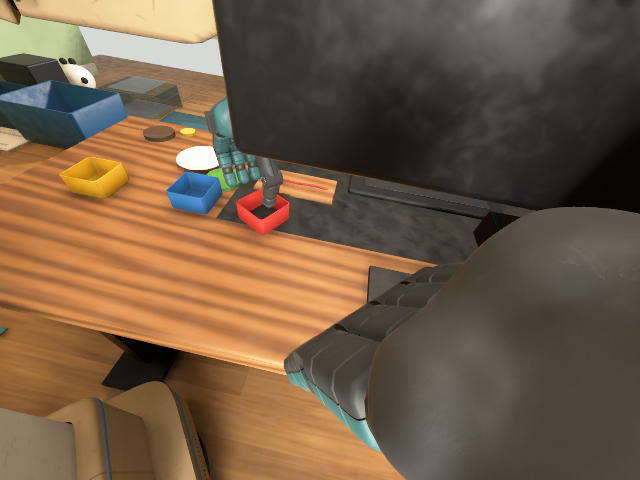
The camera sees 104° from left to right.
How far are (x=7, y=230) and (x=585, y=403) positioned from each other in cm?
82.9

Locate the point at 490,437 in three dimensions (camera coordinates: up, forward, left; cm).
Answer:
(-3.8, 4.8, -3.3)

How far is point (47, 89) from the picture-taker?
80.87 inches

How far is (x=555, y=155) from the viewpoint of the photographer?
0.831 ft

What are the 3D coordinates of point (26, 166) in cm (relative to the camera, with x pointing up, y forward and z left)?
(52.7, 178.3, 210.4)

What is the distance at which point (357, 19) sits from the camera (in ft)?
0.680

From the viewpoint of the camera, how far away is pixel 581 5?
180mm

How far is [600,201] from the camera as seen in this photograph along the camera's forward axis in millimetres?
278

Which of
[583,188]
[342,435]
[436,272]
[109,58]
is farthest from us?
[109,58]

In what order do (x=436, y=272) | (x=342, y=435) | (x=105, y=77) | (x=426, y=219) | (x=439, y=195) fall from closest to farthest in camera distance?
(x=436, y=272) < (x=426, y=219) < (x=439, y=195) < (x=342, y=435) < (x=105, y=77)

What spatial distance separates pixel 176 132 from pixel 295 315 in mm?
787

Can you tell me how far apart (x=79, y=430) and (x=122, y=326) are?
1.060 feet

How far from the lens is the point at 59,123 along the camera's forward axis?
1.793m

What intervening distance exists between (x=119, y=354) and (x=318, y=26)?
1342 millimetres

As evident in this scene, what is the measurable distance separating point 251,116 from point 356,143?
0.123 m

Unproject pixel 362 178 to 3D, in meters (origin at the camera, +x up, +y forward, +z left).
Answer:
(0.185, 0.747, -0.128)

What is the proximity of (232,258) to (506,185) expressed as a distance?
472 mm

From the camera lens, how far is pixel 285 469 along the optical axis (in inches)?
33.51

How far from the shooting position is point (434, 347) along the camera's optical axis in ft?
0.199

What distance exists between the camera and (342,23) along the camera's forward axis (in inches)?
8.30

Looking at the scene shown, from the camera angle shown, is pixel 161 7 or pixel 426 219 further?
pixel 426 219

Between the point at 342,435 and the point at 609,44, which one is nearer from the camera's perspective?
the point at 609,44

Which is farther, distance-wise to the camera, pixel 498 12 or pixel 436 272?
pixel 498 12
